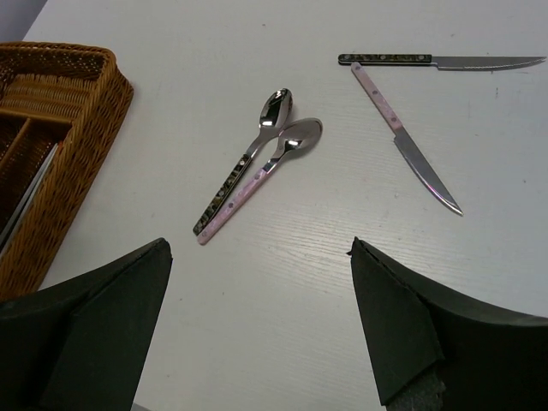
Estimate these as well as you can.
1. left or right of the gripper, the knife @ (419, 164)? Reply in plain English.
That's right.
2. Align with the spoon @ (301, 134): left or right? Reply in plain English.
Pretty sure it's right.
3. What is the projected distance from the fingertips to the spoon @ (301, 134) along the approach direction? Reply in plain English.
About 25.3 cm, forward only.
